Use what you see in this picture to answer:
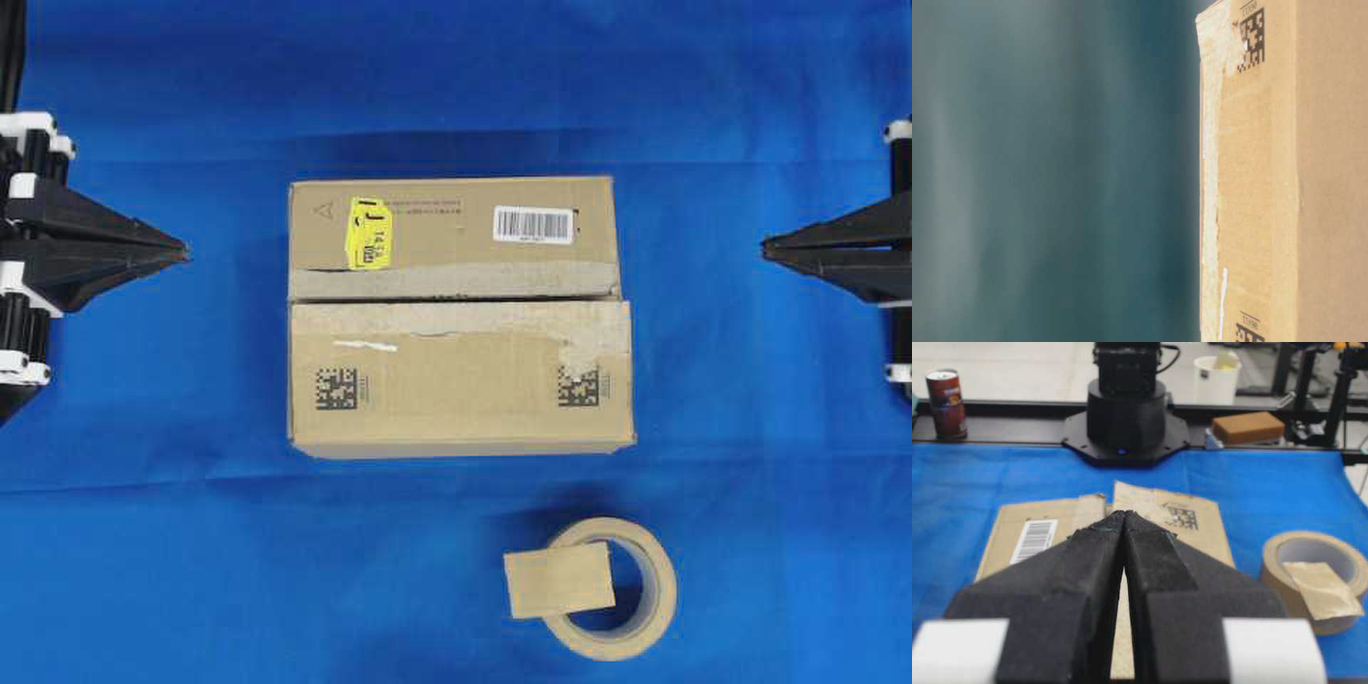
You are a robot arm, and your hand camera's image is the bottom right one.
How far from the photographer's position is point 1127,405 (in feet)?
2.363

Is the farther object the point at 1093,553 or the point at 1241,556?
the point at 1241,556

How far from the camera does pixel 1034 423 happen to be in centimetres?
86.2

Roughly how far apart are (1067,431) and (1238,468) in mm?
269

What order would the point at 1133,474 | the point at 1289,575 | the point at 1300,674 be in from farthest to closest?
the point at 1133,474 > the point at 1289,575 > the point at 1300,674

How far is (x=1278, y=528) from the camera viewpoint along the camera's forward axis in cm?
63.6

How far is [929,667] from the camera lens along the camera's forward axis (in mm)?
62

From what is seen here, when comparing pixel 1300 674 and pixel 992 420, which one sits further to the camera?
pixel 992 420

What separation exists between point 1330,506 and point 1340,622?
0.231 m

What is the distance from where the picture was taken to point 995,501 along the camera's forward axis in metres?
0.644

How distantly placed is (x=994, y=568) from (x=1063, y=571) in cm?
32.9

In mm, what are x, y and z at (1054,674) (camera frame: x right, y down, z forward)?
(-10, 19, 60)

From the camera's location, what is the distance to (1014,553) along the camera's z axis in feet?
1.358

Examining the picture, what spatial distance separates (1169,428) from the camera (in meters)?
0.820

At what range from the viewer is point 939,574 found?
0.522m

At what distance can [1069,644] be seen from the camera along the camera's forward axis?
0.065m

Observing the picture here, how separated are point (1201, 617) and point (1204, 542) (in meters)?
0.368

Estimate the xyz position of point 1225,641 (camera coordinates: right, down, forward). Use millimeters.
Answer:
(11, 17, 67)

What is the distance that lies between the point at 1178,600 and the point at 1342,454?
0.793m

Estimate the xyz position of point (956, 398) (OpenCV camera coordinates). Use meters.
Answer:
(-0.295, -0.185, 0.805)

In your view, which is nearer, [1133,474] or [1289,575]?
[1289,575]

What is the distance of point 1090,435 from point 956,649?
28.80 inches

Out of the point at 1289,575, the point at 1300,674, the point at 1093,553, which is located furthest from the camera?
the point at 1289,575
